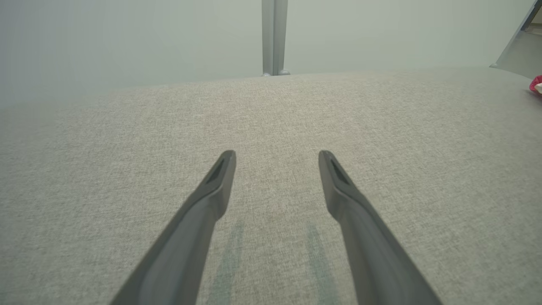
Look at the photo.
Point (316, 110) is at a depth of 24.2 centimetres.
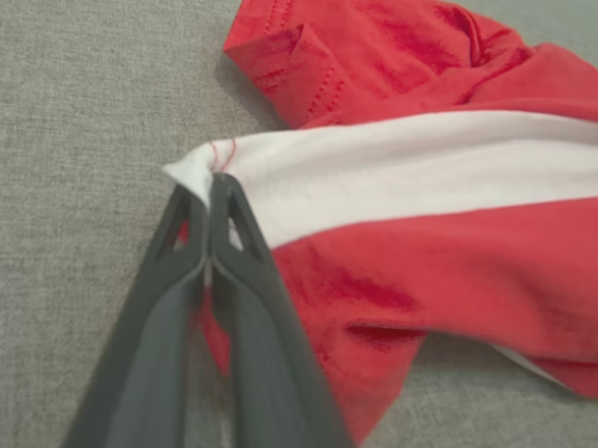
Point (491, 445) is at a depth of 13.4 centimetres.
